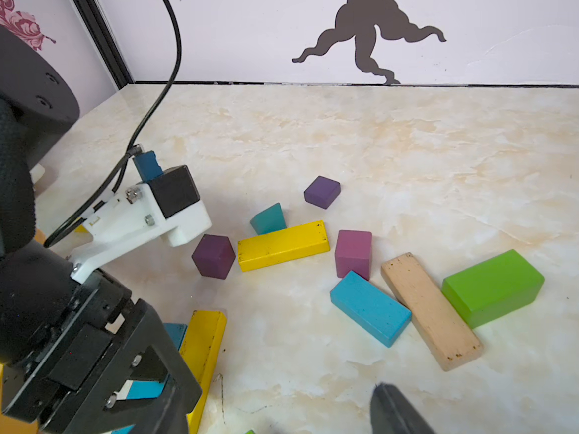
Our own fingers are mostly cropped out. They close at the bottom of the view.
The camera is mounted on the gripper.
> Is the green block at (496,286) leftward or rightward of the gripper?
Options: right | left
right
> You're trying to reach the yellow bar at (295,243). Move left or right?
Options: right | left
right
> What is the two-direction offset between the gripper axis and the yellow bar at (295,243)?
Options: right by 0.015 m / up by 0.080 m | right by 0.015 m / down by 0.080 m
right by 0.015 m / down by 0.080 m
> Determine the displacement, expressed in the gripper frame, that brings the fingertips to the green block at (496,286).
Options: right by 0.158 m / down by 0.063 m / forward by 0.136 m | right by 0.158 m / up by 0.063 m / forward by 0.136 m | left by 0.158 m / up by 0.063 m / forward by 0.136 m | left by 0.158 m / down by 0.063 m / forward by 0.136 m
right by 0.158 m / down by 0.063 m / forward by 0.136 m
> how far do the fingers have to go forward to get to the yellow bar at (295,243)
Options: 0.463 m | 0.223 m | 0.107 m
0.223 m
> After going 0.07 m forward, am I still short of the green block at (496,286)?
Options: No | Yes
Yes
